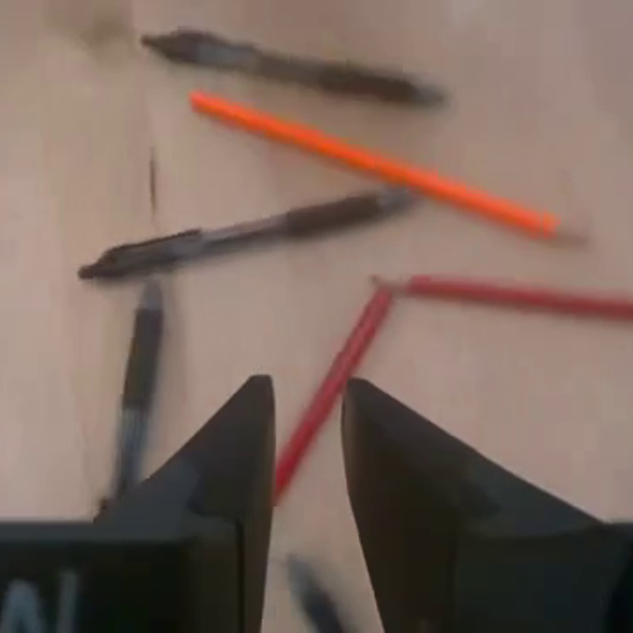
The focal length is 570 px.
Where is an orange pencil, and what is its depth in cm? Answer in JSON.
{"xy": [255, 122], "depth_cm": 24.7}
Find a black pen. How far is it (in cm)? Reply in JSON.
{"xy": [139, 257], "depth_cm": 23.7}
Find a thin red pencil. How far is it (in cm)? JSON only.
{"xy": [377, 306], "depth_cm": 21.8}
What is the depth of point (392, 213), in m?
0.232
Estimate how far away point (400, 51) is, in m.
0.252
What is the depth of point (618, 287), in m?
0.211
